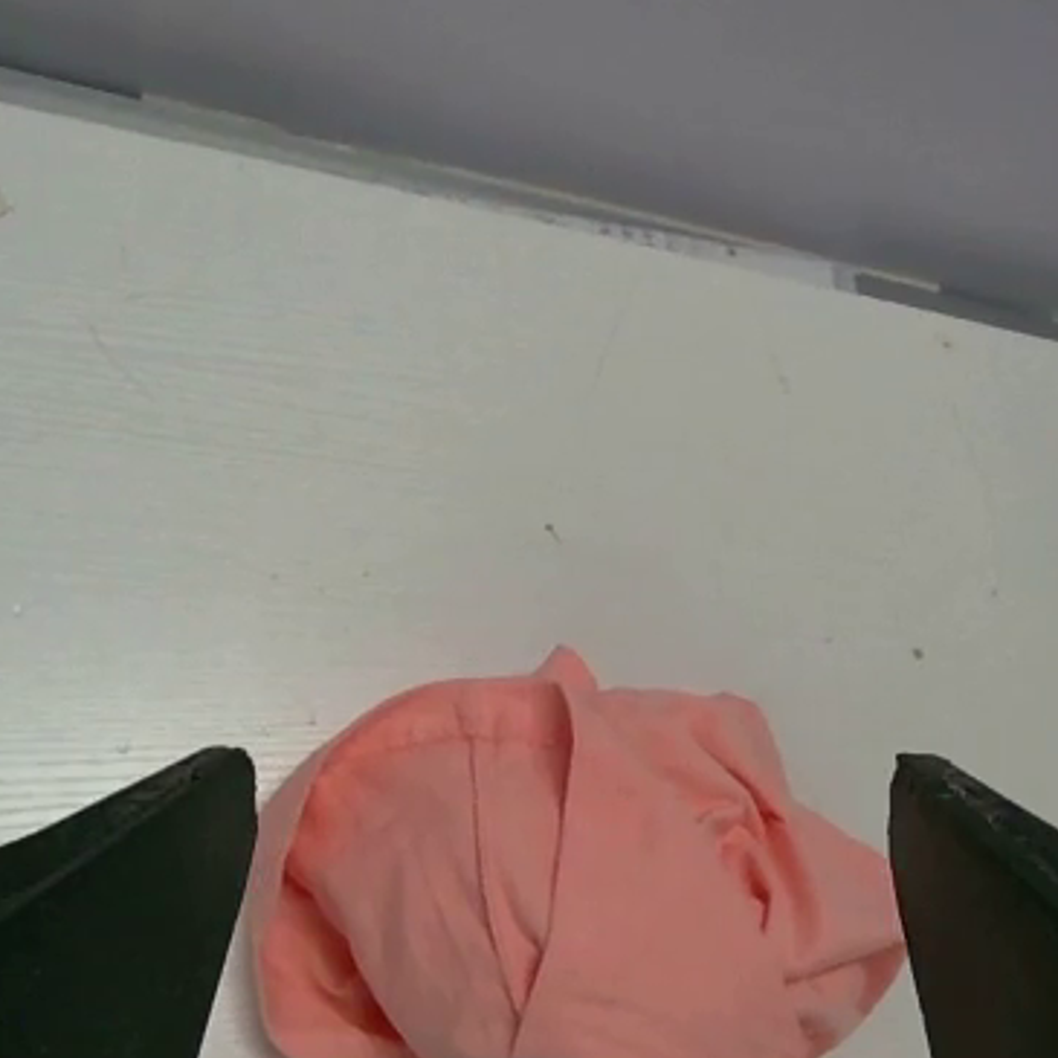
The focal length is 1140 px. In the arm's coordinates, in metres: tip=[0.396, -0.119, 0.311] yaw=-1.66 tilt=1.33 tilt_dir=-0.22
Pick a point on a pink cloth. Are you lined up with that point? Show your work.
Pink cloth: pixel (566, 955)
Where the gripper would land, going straight down: (205, 998)
Offset right in the image ≈ 0.095 m
Offset up in the image ≈ 0.009 m
Image right, in the arm's axes = (cos(yaw), sin(yaw)) = (cos(-1.66), sin(-1.66)) = (-0.089, -0.996)
Image up, in the arm's axes = (-sin(yaw), cos(yaw)) = (0.996, -0.089)
Move = offset right × image right + offset up × image up = 0.095 × (-0.089, -0.996) + 0.009 × (0.996, -0.089) = (0.001, -0.095) m
Goal = tip + move = (0.396, -0.119) + (0.001, -0.095) = (0.397, -0.214) m
Distance to move = √(0.001² + (-0.095)²) = 0.095 m
Lined up (within 0.02 m)? 0.095 ≥ 0.02, so no
